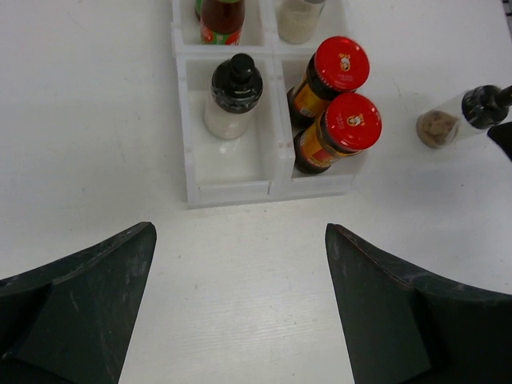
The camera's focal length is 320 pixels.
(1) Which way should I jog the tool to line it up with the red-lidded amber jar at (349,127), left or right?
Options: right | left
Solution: right
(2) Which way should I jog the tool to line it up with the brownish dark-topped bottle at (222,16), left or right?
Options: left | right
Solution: left
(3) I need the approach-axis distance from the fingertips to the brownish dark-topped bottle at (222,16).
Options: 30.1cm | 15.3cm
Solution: 30.1cm
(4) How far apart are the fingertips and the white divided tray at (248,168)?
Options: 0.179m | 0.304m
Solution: 0.304m
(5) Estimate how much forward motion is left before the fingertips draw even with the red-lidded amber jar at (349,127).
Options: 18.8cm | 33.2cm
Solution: 18.8cm
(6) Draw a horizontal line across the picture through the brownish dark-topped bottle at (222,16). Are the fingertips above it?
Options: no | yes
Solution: no
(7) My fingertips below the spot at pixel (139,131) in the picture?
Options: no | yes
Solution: yes
